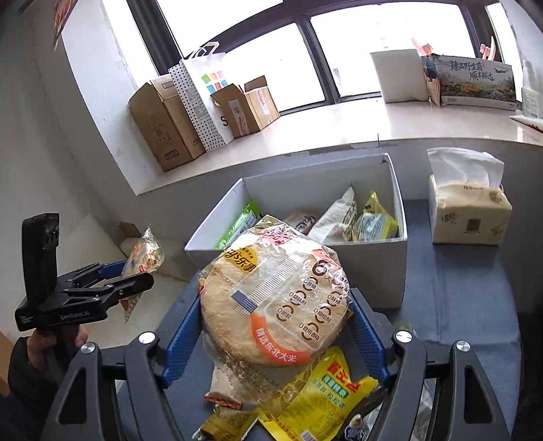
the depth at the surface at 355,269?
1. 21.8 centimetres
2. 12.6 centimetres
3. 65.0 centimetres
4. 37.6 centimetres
1
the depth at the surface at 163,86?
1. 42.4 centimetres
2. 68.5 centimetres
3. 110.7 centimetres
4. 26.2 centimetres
2
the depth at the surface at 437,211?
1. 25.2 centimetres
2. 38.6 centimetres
1
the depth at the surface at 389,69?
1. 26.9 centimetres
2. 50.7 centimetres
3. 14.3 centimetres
2
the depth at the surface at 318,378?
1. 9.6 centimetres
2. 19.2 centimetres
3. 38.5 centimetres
2
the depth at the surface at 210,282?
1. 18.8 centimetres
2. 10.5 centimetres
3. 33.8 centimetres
2
